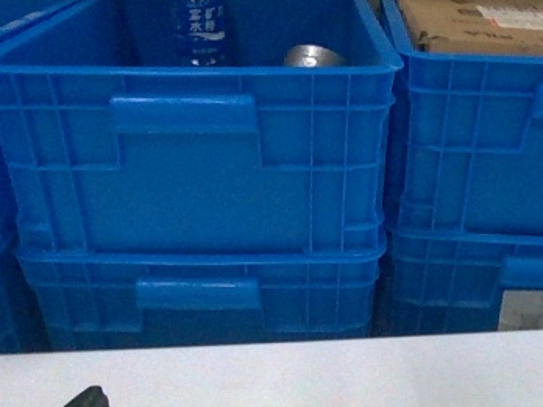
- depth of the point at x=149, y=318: 56.1 centimeters
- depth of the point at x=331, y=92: 46.3 centimeters
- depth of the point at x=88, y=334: 57.5 centimeters
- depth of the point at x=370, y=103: 46.9 centimeters
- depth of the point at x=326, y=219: 51.2 centimeters
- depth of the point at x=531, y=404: 43.4 centimeters
